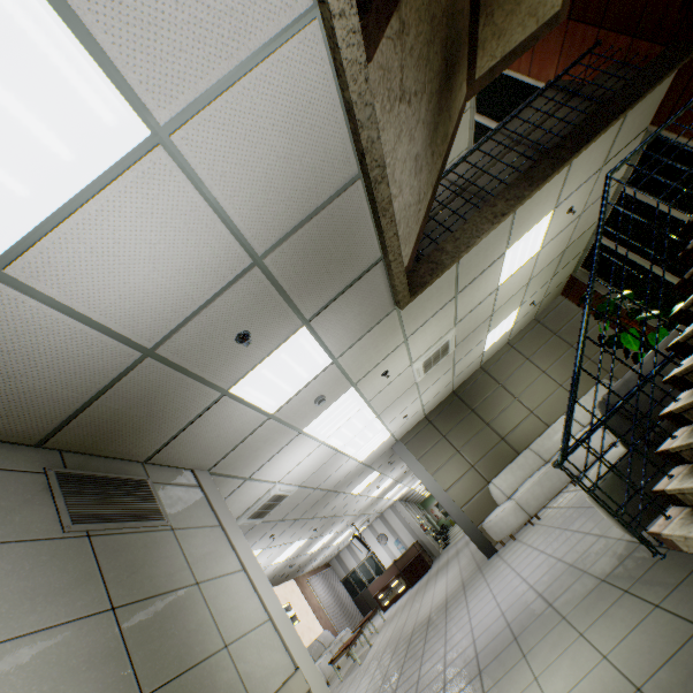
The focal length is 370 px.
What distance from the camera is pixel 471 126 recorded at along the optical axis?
8.61 metres

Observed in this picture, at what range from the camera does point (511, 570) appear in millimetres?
6020

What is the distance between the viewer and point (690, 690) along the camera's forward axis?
5.89 feet

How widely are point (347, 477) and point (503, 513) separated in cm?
353

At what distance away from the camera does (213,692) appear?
7.39 feet

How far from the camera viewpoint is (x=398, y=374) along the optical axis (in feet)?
20.6

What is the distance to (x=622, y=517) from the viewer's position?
3342 millimetres

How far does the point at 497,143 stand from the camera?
532cm

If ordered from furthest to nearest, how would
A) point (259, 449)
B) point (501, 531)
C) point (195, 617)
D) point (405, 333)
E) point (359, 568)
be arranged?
point (359, 568) → point (501, 531) → point (405, 333) → point (259, 449) → point (195, 617)

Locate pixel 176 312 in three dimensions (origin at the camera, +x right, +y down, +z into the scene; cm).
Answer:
(-116, -23, 249)

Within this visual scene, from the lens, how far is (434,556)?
18.7 metres

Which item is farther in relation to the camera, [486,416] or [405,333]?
[486,416]

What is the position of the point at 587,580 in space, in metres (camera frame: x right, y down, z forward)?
(2.38, 2.32, 3.62)

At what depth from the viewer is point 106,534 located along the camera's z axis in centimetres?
245

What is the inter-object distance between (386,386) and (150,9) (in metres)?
5.39

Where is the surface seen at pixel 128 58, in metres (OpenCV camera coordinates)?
(-0.89, -1.17, 1.51)

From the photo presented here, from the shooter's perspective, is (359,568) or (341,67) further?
(359,568)

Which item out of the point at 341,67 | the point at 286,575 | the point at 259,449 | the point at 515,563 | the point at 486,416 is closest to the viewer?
the point at 341,67

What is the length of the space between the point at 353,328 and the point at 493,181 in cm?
301

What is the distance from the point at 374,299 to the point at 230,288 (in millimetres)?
1810

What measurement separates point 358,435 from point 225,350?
15.1ft

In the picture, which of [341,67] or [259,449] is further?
[259,449]

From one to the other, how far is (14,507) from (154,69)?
2418mm
